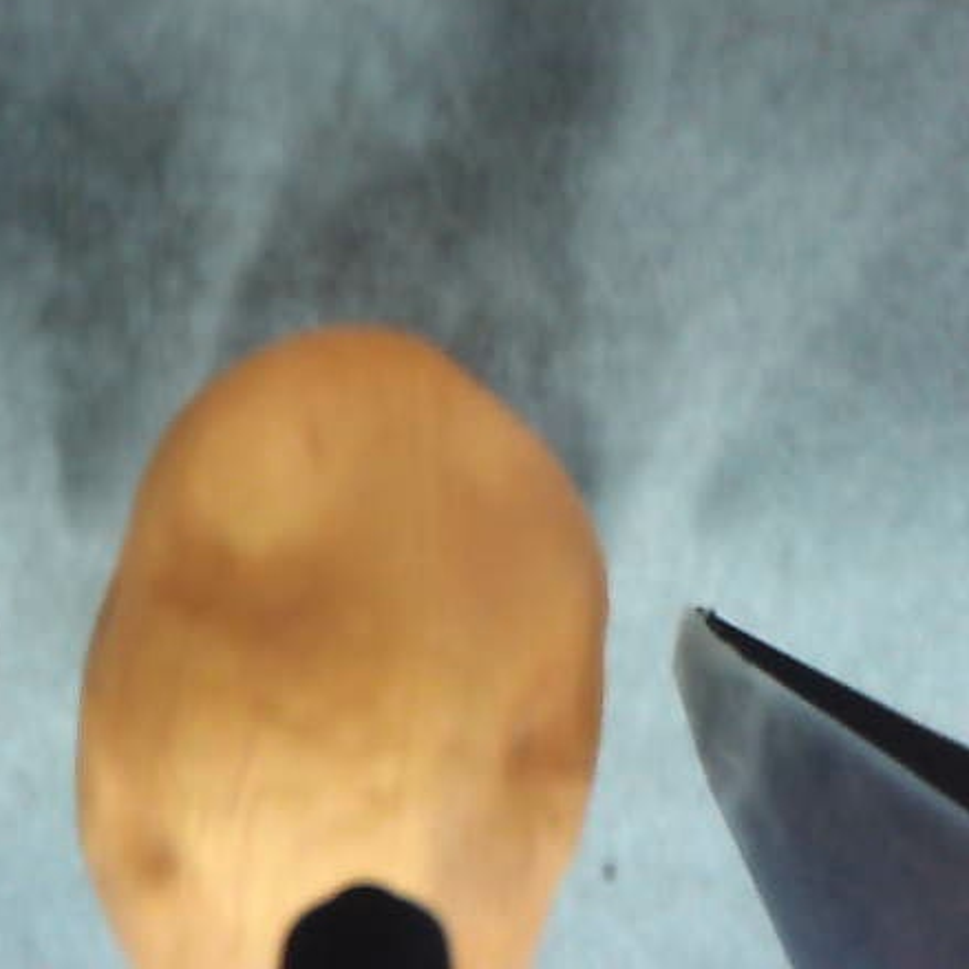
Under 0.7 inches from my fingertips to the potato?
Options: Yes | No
No

